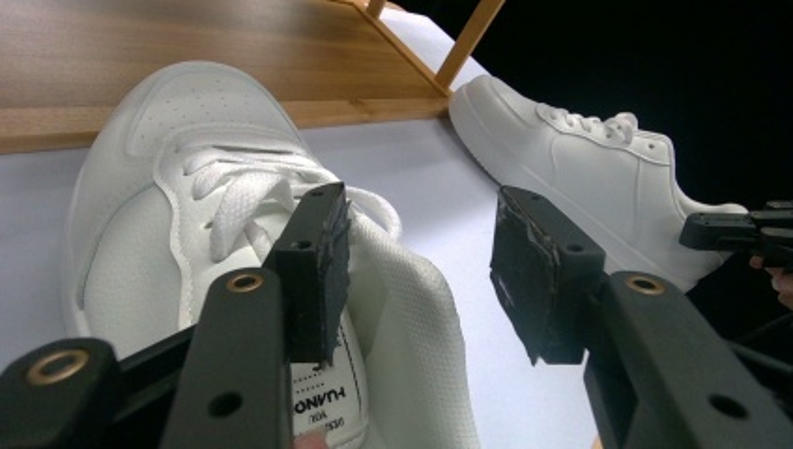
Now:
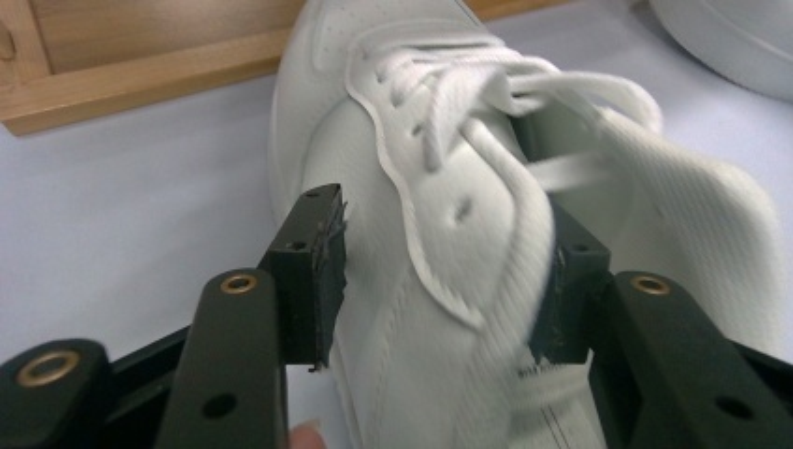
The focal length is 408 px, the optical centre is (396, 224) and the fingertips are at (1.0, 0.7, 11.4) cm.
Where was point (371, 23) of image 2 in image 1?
[191, 120]
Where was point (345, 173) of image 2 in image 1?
[138, 253]
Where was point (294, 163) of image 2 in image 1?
[87, 240]
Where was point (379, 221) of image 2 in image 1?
[160, 300]
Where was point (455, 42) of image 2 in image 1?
[262, 147]
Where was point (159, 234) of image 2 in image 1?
out of view
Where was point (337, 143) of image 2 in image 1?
[136, 223]
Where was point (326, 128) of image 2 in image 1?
[127, 209]
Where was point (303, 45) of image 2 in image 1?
[120, 129]
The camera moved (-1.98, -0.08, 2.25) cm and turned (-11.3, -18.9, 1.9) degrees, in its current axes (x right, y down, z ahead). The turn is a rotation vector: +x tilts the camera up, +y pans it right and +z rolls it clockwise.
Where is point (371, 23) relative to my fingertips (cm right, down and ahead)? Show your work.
Same point in image 1: (191, 120)
Lens distortion: small
Without the rotation = (191, 120) rotated by (11.3, 18.9, -1.9) degrees = (328, 49)
Shift in x = 328 - 371 = -43 px
Pixels from centre = 328 - 396 = -68 px
Depth = (focal length × move right - pixels from centre × move ahead) / shift = (408 × (-1.98) - (-68) × 2.25) / (-43) = (-807.84 - (-153)) / (-43) = -654.84 / (-43) = 15.2 cm
Right of the camera = (x - centre x) × depth / focal length = (371 - 396) × 15.2 / 408 = -0.9 cm
Down from the camera = (y - centre y) × depth / focal length = (23 - 224) × 15.2 / 408 = -7.5 cm
From the fingertips = (right, down, depth) - fingertips = (-0.9, -7.5, 15.2) - (1.0, 0.7, 11.4) = (-1.9, -8.2, 3.8) cm
Would closing now pinch that exact spot? no
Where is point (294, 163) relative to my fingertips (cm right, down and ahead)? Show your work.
Same point in image 1: (87, 240)
Lens distortion: small
Without the rotation = (87, 240) rotated by (11.3, 18.9, -1.9) degrees = (259, 169)
Shift in x = 259 - 294 = -35 px
Pixels from centre = 259 - 396 = -137 px
Depth = (focal length × move right - pixels from centre × move ahead) / shift = (408 × (-1.98) - (-137) × 2.25) / (-35) = (-807.84 - (-308.25)) / (-35) = -499.59 / (-35) = 14.3 cm
Right of the camera = (x - centre x) × depth / focal length = (294 - 396) × 14.3 / 408 = -3.6 cm
Down from the camera = (y - centre y) × depth / focal length = (163 - 224) × 14.3 / 408 = -2.1 cm
From the fingertips = (right, down, depth) - fingertips = (-3.6, -2.1, 14.3) - (1.0, 0.7, 11.4) = (-4.6, -2.8, 2.9) cm
Would closing now pinch that exact spot? no
